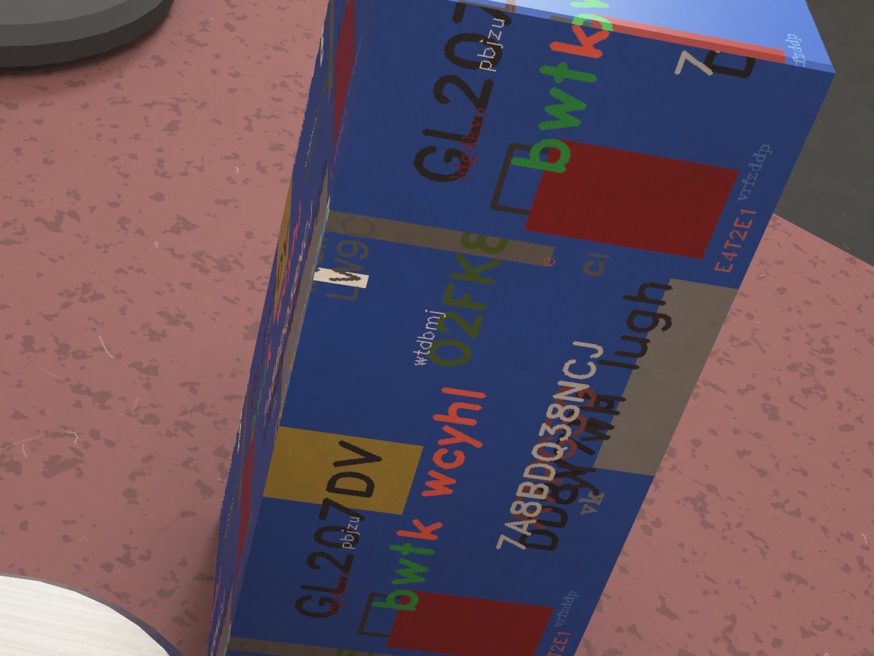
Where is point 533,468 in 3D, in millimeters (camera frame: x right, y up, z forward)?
(18, -26, 299)

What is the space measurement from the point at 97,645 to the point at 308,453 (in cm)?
6.2

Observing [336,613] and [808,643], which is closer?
[336,613]

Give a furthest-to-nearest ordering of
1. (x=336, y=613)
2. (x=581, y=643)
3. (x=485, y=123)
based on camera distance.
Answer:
(x=581, y=643), (x=336, y=613), (x=485, y=123)

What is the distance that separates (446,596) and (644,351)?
0.071 meters

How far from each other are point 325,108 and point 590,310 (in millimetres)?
61

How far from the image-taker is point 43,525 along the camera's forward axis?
1.321 ft

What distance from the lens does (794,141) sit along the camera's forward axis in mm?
254

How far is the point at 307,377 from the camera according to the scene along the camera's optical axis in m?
0.282

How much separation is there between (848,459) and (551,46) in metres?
0.285

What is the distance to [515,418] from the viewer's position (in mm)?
291

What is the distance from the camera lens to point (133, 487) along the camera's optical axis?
1.374 ft

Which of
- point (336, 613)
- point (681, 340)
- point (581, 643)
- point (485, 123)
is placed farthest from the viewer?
point (581, 643)

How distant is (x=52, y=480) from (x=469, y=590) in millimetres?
141

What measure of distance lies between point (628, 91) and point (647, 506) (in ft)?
0.752

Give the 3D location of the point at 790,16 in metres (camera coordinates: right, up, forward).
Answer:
(0.055, 0.049, 0.255)

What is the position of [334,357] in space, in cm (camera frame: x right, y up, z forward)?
(-1.7, -0.5, 28.0)

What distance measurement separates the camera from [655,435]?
0.966 ft

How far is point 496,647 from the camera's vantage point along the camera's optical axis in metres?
0.332

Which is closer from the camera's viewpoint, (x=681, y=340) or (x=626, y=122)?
(x=626, y=122)

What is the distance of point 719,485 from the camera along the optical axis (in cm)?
47.1

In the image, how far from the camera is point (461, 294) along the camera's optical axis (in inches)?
10.69

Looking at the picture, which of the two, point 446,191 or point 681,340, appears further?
point 681,340
